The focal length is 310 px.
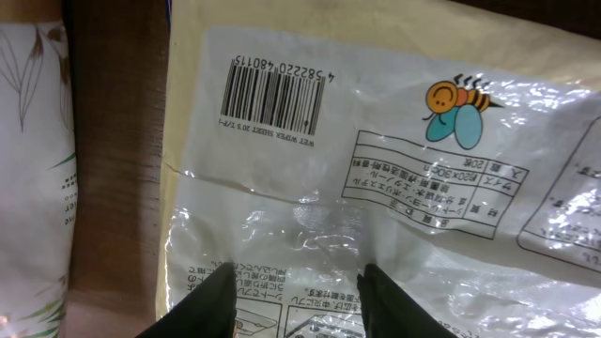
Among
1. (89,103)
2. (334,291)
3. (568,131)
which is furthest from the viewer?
(89,103)

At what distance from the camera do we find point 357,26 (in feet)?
0.276

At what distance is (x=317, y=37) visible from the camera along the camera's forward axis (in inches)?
3.36

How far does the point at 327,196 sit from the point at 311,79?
36 millimetres

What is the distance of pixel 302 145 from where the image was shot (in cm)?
9.1

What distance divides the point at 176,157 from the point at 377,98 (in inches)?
2.60

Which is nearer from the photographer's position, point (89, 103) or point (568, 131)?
point (568, 131)

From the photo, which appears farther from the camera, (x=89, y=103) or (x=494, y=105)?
(x=89, y=103)

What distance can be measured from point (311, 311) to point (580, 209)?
0.086 metres

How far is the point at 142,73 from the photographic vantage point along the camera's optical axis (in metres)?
0.117

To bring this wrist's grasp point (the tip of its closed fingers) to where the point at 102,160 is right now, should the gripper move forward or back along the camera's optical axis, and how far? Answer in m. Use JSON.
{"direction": "forward", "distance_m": 0.044}

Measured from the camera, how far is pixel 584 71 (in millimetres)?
78

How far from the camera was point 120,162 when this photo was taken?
5.39 inches

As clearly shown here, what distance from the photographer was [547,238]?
8.9cm

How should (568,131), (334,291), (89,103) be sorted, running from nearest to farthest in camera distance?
(568,131)
(334,291)
(89,103)

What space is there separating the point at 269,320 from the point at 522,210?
87mm

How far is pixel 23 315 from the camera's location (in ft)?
0.427

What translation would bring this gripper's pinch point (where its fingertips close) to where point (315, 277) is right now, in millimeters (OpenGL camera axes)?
(6, -2, -7)

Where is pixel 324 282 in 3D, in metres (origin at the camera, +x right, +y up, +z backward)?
(0.009, -0.038, -0.102)

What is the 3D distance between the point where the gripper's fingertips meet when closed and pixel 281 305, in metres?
0.016

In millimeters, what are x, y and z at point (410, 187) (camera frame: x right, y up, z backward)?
(34, -6, -90)

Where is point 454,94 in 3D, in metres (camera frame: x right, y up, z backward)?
(0.043, 0.020, -0.083)

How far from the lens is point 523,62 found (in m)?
0.080

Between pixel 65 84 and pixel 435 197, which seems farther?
pixel 65 84

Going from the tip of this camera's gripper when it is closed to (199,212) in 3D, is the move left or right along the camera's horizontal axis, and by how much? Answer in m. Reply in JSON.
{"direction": "left", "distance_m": 0.033}

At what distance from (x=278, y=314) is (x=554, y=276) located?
0.088 meters

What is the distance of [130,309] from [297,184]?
0.148m
